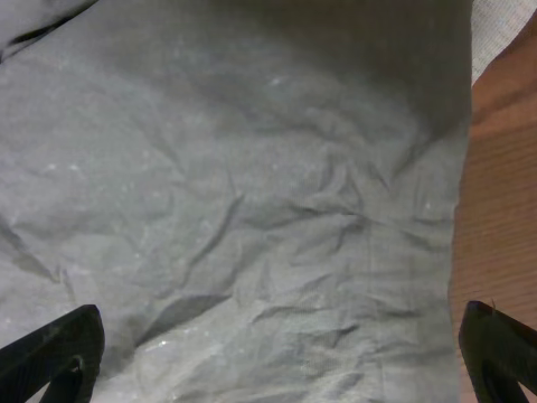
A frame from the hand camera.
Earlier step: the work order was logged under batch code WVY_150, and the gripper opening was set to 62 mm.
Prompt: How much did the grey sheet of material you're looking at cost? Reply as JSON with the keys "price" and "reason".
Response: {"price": null, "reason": "I can't tell what it cost from a photo."}

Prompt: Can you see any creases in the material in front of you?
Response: Yes, the grey material has creases across it.

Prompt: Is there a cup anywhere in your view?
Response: No, there is no cup in view.

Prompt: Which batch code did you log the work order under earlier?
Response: The work order was logged under batch code WVY_150.

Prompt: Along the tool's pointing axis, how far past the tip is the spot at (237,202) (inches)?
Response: 4.7

